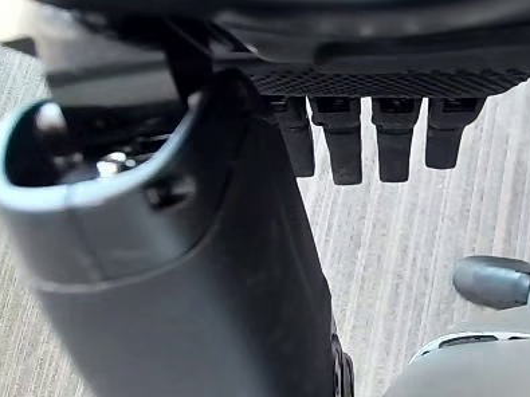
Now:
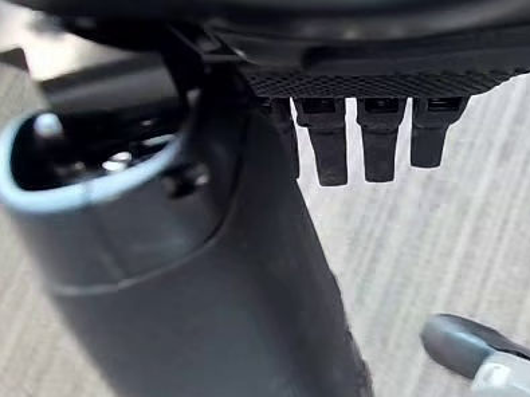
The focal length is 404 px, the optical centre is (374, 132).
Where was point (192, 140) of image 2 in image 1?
on the gripper
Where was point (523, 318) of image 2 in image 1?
[374, 329]
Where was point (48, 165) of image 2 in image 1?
on the gripper
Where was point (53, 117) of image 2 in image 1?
on the gripper
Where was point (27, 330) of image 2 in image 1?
out of view
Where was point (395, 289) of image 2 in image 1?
hidden
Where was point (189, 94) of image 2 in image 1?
on the gripper
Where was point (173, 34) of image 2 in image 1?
on the gripper
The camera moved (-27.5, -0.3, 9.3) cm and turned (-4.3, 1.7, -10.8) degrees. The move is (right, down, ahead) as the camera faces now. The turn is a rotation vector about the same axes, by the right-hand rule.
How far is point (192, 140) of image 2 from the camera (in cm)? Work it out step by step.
Same point in image 1: it moves with the camera, so can't triangulate
Depth by eye ≈ 5.5 cm
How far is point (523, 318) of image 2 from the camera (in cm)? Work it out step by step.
Same point in image 1: (374, 329)
Lens distortion: small
Corrected for the turn = (374, 329) rotated by (4.3, -1.7, 10.8) degrees = (329, 289)
Shift in x = 329 − 523 = -194 px
Pixels from centre = 329 − 374 = -45 px
Depth = (focal length × move right − pixels from centre × move ahead) ÷ shift = (404 × (-27.5) − (-45) × 9.3) ÷ (-194) = (-11110 − (-418.5)) ÷ (-194) = -10691.5 ÷ (-194) = 55.1 cm
